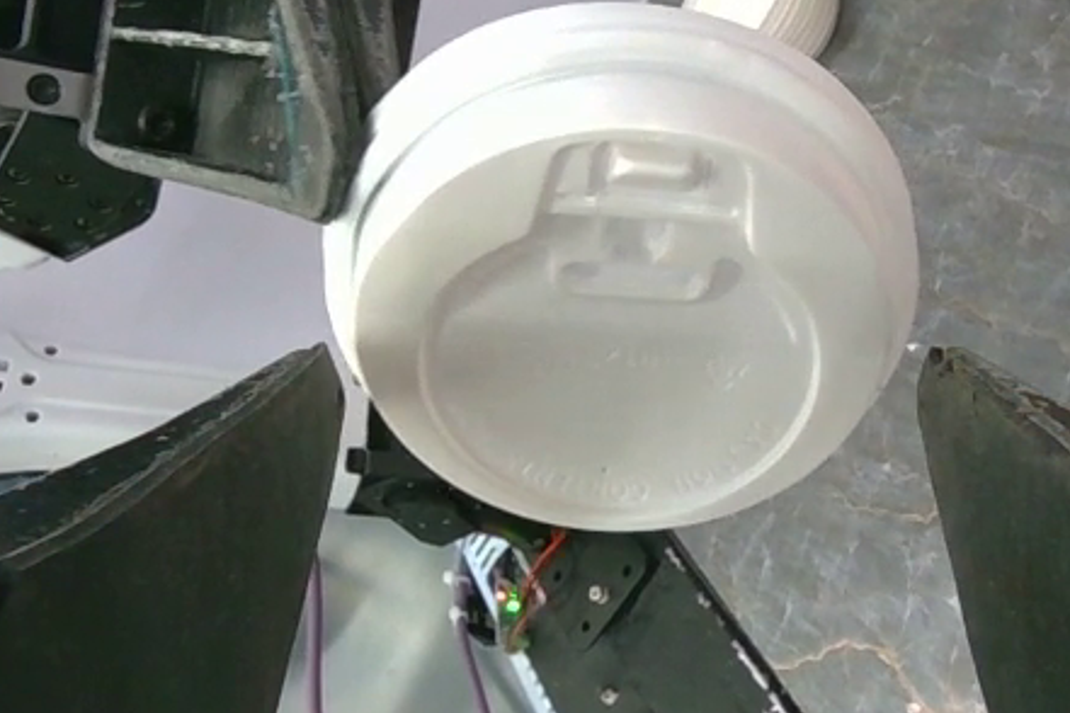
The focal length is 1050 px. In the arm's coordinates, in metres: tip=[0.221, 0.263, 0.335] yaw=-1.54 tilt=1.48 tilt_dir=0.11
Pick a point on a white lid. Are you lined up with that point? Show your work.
White lid: at (617, 253)
Where the gripper would land, going straight down: (688, 396)
Error right in the picture ≈ 0.008 m, after correcting for the viewing angle (in raw pixels, the point is left of the landing spot)
Error up in the picture ≈ 0.011 m
Picture right, in the arm's axes = (cos(yaw), sin(yaw)) = (cos(-1.54), sin(-1.54)) = (0.031, -1.000)
Picture up, in the arm's axes = (-sin(yaw), cos(yaw)) = (1.000, 0.031)
Move = error right × picture right + error up × picture up = 0.008 × (0.031, -1.000) + 0.011 × (1.000, 0.031) = (0.011, -0.008) m
Goal = tip + move = (0.221, 0.263) + (0.011, -0.008) = (0.232, 0.255) m
Length of the move = √(0.011² + (-0.008)²) = 0.014 m
Lined up (within 0.02 m)? 0.014 < 0.02, so yes
